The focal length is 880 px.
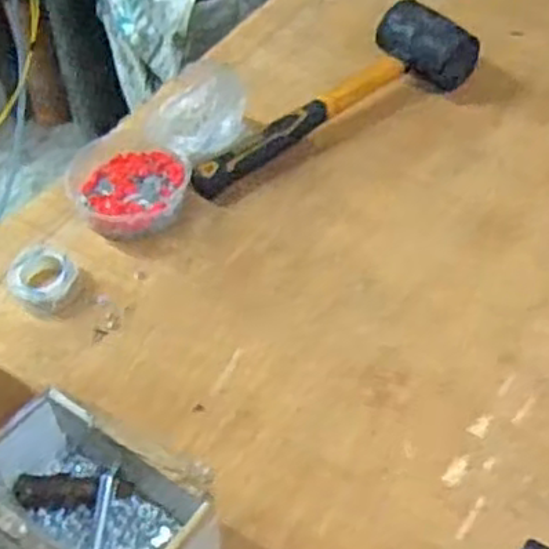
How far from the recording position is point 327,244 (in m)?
0.80

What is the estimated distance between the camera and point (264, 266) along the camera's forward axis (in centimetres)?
78.2

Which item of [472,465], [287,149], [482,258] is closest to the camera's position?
[472,465]

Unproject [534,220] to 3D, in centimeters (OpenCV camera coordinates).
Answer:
(22.6, -4.8, 79.3)

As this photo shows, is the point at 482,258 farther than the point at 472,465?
Yes

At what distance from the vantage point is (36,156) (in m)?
1.87

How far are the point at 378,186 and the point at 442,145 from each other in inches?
3.11

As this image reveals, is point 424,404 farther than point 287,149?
No

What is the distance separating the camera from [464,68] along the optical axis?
0.90 m

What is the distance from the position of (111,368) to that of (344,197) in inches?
10.92

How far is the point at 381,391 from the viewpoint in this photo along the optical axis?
695 mm

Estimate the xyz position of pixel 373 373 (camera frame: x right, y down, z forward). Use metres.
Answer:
(0.077, 0.077, 0.706)

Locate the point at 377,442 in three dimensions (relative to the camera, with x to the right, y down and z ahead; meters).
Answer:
(0.075, 0.123, 0.664)

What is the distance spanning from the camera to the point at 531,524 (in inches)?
24.47

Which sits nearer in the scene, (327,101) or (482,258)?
(482,258)

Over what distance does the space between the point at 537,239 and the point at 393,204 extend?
0.421 ft

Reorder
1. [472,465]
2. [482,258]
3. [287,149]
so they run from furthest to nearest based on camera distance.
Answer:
1. [287,149]
2. [482,258]
3. [472,465]

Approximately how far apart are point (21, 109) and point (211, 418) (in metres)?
1.29

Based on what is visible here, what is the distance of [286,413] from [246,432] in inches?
1.41

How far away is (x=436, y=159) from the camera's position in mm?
852

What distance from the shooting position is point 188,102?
860mm

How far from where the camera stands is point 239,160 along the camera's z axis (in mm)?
825

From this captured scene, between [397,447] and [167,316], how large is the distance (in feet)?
0.72
